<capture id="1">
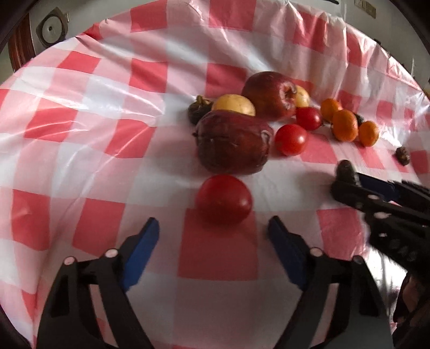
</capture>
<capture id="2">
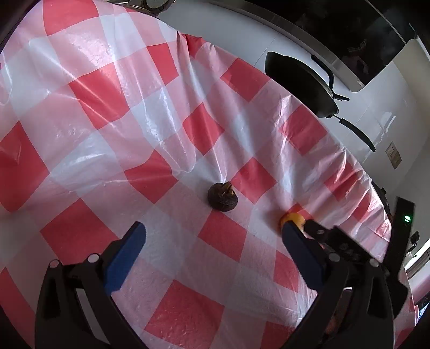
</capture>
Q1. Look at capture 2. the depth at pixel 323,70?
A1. It's about 0.530 m away.

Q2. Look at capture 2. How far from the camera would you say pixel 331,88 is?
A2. The depth is 0.393 m.

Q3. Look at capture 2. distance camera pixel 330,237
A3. Roughly 0.117 m from the viewpoint.

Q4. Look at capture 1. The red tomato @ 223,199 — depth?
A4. Close to 0.101 m.

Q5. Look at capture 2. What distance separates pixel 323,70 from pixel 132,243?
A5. Somewhere around 0.899 m.

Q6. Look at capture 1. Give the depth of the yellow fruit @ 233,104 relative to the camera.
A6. It's roughly 0.148 m from the lens.

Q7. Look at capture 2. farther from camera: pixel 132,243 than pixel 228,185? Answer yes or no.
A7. no

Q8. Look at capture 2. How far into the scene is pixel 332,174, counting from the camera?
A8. 0.205 m, roughly.

